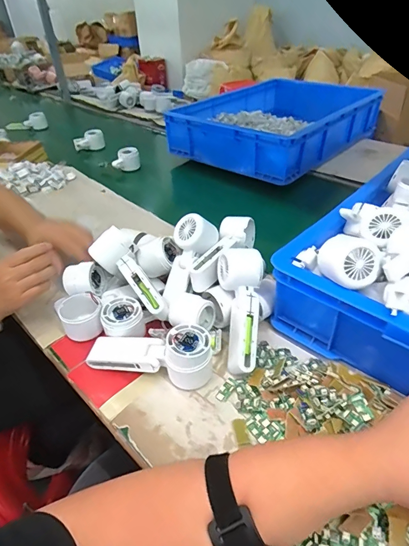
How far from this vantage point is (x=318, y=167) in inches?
35.47

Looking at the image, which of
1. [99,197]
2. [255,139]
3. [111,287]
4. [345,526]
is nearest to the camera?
[345,526]

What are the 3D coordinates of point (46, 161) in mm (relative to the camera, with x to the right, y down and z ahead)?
(-450, -318, 1015)

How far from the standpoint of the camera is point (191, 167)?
104.7 centimetres

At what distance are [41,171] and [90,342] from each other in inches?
23.97

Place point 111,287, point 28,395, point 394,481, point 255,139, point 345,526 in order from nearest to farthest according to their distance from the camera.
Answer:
1. point 394,481
2. point 345,526
3. point 111,287
4. point 28,395
5. point 255,139

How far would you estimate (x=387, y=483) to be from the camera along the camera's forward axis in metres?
0.250

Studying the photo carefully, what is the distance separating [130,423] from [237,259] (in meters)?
0.241

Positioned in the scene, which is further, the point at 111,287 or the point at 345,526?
the point at 111,287

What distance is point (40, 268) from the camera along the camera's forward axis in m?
0.522

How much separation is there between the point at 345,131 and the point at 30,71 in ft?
4.778

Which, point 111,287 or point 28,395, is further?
point 28,395

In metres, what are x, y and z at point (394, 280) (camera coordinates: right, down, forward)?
(0.205, 0.009, 0.386)

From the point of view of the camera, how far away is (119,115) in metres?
1.344

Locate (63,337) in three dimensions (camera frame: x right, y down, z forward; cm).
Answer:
(-21.1, 9.7, 53.5)

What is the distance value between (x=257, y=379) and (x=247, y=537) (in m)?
0.193

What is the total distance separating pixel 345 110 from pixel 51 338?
883 millimetres

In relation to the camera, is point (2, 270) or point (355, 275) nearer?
point (355, 275)

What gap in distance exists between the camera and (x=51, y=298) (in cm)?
60.5

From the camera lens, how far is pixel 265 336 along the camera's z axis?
0.511 metres

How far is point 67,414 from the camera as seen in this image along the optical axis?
0.696 meters

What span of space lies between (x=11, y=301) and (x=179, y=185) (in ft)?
2.209

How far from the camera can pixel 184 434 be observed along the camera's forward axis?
1.347 feet
